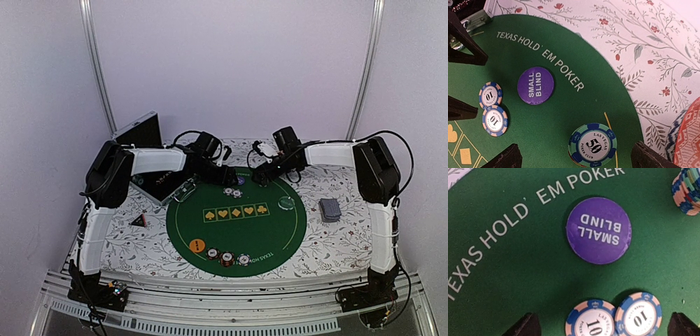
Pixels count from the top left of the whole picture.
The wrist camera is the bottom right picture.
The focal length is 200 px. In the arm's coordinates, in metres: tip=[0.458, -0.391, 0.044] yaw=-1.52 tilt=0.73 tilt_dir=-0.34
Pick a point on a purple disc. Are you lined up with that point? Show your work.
Purple disc: at (598, 229)
Where the gripper would land if lowered straight down: (588, 311)
Error right in the picture ≈ 0.006 m
Error up in the picture ≈ 0.056 m
Picture right, in the arm's axes = (cos(yaw), sin(yaw)) = (cos(-1.52), sin(-1.52)) = (0.051, -0.999)
Picture up, in the arm's axes = (-sin(yaw), cos(yaw)) = (0.999, 0.051)
Move = error right * picture right + error up * picture up = 0.006 * (0.051, -0.999) + 0.056 * (0.999, 0.051) = (0.056, -0.003) m
Target = tip + move = (0.458, -0.391) + (0.056, -0.003) = (0.514, -0.394) m
Distance to move = sqrt(0.056^2 + (-0.003)^2) = 0.056 m
Lined up (within 0.02 m)? 0.056 >= 0.02, so no
